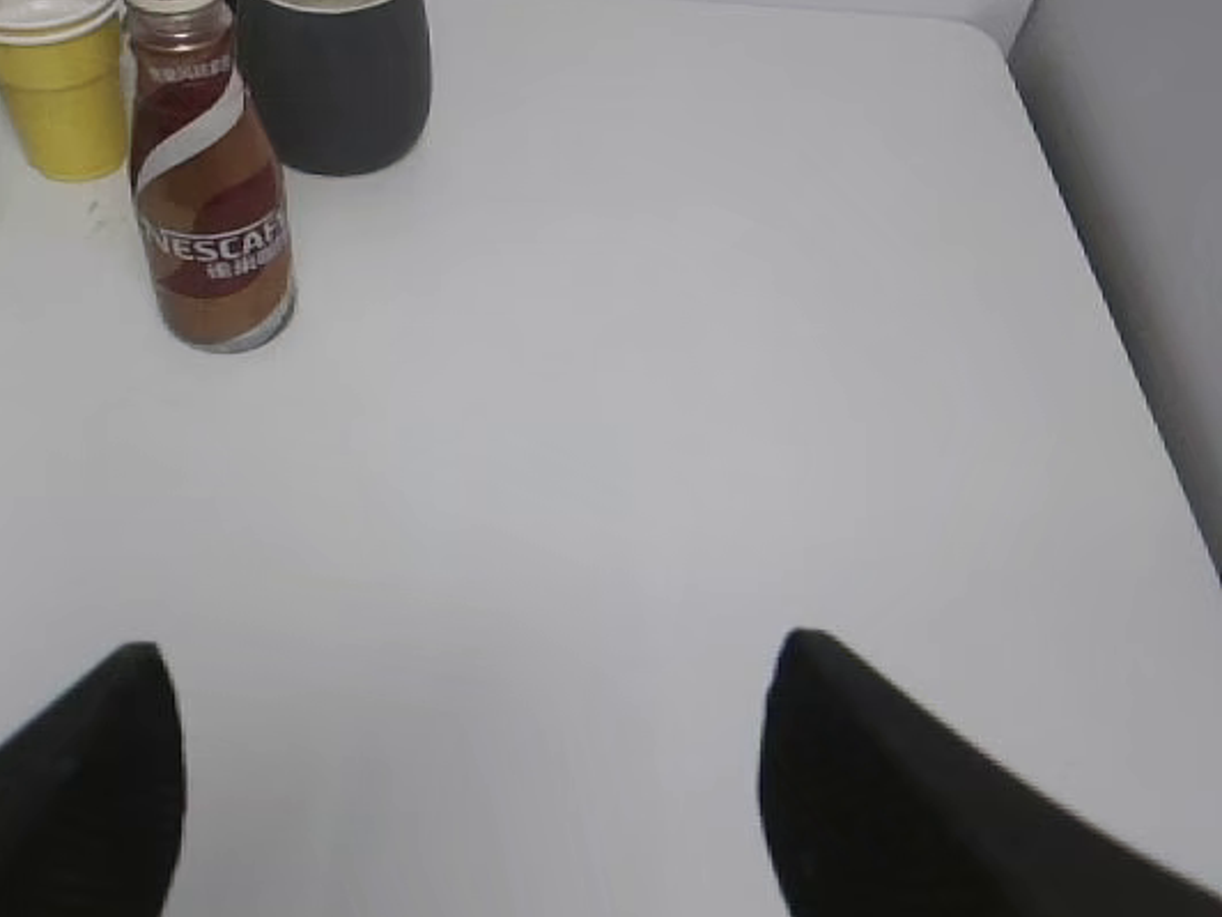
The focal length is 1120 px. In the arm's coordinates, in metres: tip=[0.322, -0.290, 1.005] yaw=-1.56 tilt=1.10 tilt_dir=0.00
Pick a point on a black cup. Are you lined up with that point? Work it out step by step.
Black cup: at (331, 51)
Where the gripper would land if lowered straight down: below the picture
Offset right in the picture ≈ -0.053 m
Offset up in the picture ≈ 0.387 m
Picture right, in the arm's axes = (cos(yaw), sin(yaw)) = (cos(-1.56), sin(-1.56)) = (0.011, -1.000)
Picture up, in the arm's axes = (-sin(yaw), cos(yaw)) = (1.000, 0.011)
Move = offset right × picture right + offset up × picture up = -0.053 × (0.011, -1.000) + 0.387 × (1.000, 0.011) = (0.386, 0.057) m
Goal = tip + move = (0.322, -0.290) + (0.386, 0.057) = (0.708, -0.233) m
Distance to move = √(0.386² + 0.057²) = 0.390 m
Lined up (within 0.02 m)? 0.390 ≥ 0.02, so no
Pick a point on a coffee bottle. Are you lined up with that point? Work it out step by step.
Coffee bottle: at (203, 166)
Where the gripper would land if lowered straight down: below the picture
Offset right in the picture ≈ -0.088 m
Offset up in the picture ≈ 0.277 m
Picture right, in the arm's axes = (cos(yaw), sin(yaw)) = (cos(-1.56), sin(-1.56)) = (0.011, -1.000)
Picture up, in the arm's axes = (-sin(yaw), cos(yaw)) = (1.000, 0.011)
Move = offset right × picture right + offset up × picture up = -0.088 × (0.011, -1.000) + 0.277 × (1.000, 0.011) = (0.276, 0.091) m
Goal = tip + move = (0.322, -0.290) + (0.276, 0.091) = (0.598, -0.199) m
Distance to move = √(0.276² + 0.091²) = 0.291 m
Lined up (within 0.02 m)? 0.291 ≥ 0.02, so no
